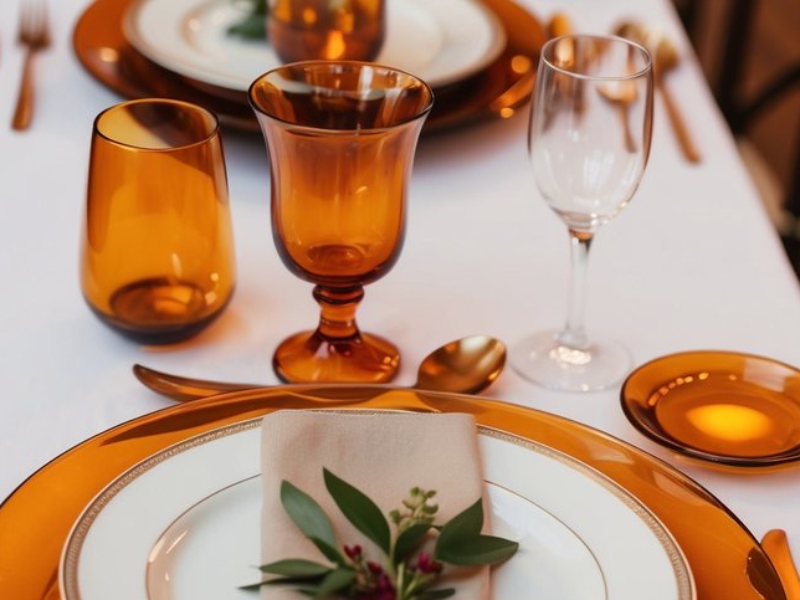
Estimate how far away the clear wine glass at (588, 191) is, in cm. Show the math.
Edges: (599, 36), (568, 392)
True size ≈ 20.4 cm
Size in pixels = √((599 − 568)² + (392 − 36)²) = 357 px
Focal length ≈ 1640 px
Depth = focal length × true size / size in pixels = 1640 × 20.4 / 357 = 93.7 cm
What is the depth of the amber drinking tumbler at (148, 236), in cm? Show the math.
Edges: (158, 99), (158, 343)
True size ≈ 14.1 cm
Size in pixels = 343 − 99 = 244 px
Depth = focal length × true size / size in pixels = 1640 × 14.1 / 244 = 94.8 cm
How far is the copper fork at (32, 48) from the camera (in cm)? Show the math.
Edges: (36, 2), (27, 130)
True size ≈ 10.3 cm
Size in pixels = √((36 − 27)² + (130 − 2)²) = 128 px
Depth = focal length × true size / size in pixels = 1640 × 10.3 / 128 = 132.0 cm
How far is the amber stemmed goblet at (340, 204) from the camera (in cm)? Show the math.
Edges: (340, 61), (340, 382)
True size ≈ 17.5 cm
Size in pixels = 382 − 61 = 321 px
Depth = focal length × true size / size in pixels = 1640 × 17.5 / 321 = 89.4 cm
